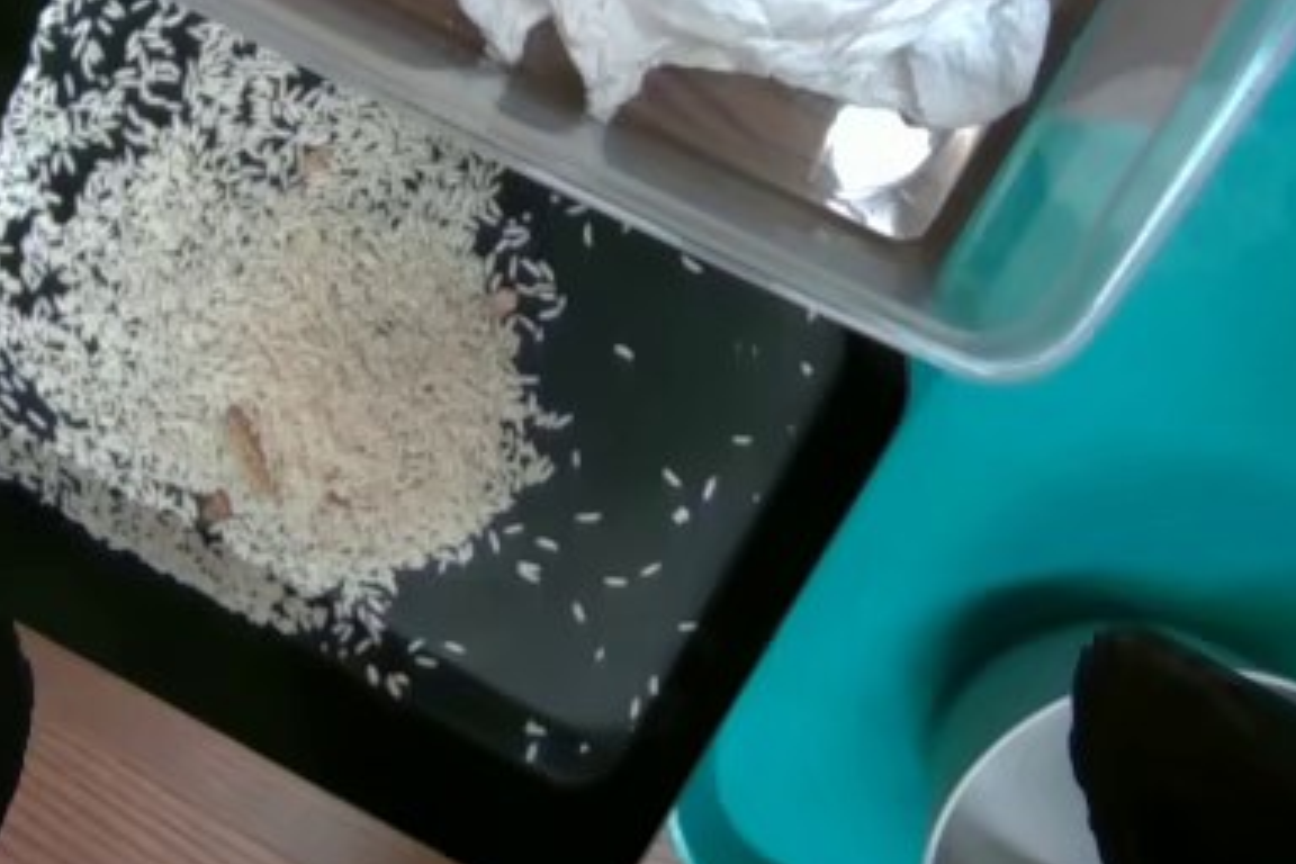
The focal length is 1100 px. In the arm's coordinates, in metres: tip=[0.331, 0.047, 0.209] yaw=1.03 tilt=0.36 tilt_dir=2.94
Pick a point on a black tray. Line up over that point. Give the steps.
Black tray: pixel (548, 818)
Spot straight below the gripper: (649, 311)
Error right in the picture ≈ -0.027 m
Error up in the picture ≈ -0.150 m
Picture right, in the arm's axes = (cos(yaw), sin(yaw)) = (cos(1.03), sin(1.03)) = (0.515, 0.857)
Picture up, in the arm's axes = (-sin(yaw), cos(yaw)) = (-0.857, 0.515)
Move = error right × picture right + error up × picture up = -0.027 × (0.515, 0.857) + (-0.150) × (-0.857, 0.515) = (0.115, -0.100) m
New position = tip + move = (0.331, 0.047) + (0.115, -0.100) = (0.446, -0.053) m
Length of the move = √(0.115² + (-0.100)²) = 0.152 m
Lined up before the move (within 0.02 m)? 0.152 ≥ 0.02, so no
